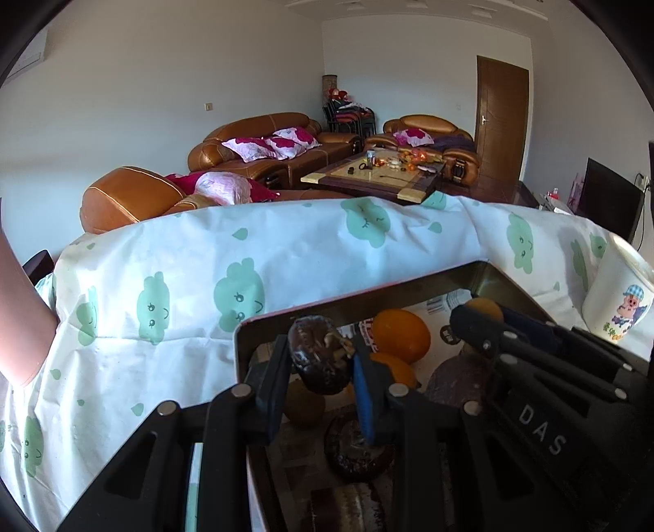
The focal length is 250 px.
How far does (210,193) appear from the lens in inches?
42.60

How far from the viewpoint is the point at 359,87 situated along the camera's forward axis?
3.262 m

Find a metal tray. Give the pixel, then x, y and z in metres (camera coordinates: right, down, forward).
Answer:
(368, 296), at (0.032, 0.011, 0.159)

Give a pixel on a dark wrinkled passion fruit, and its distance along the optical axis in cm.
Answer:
[320, 356], 9.6 cm

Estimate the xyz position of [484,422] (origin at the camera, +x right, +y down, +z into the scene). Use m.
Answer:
(0.050, 0.043, 0.054)

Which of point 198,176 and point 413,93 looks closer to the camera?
point 198,176

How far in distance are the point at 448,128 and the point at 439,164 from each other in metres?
1.723

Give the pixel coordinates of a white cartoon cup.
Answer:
[619, 298]

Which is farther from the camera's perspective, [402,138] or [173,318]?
[402,138]

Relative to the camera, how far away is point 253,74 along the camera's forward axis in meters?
2.261

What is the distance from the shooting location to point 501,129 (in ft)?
8.580

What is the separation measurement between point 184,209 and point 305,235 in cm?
89.2

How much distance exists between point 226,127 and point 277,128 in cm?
68.5

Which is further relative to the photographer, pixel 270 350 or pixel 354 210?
pixel 354 210

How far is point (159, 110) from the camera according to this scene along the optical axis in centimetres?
156.5

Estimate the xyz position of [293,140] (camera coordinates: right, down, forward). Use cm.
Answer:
(-28.8, -154.8, 246.0)

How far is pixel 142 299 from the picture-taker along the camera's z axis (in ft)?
0.641

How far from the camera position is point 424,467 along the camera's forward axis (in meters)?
0.044

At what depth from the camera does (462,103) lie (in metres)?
2.680
